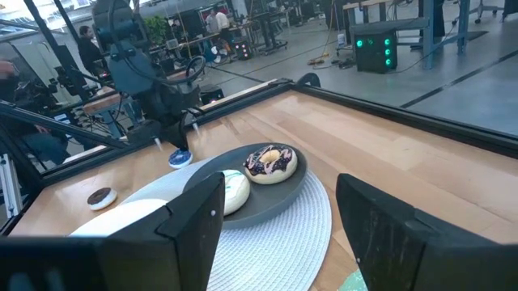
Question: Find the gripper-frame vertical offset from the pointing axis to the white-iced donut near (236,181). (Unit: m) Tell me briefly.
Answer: It's 0.117 metres down.

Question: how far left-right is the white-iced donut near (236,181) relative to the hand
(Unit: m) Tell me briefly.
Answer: My estimate is 0.040 metres to the left.

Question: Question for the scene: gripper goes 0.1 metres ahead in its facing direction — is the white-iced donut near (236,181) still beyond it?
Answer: yes

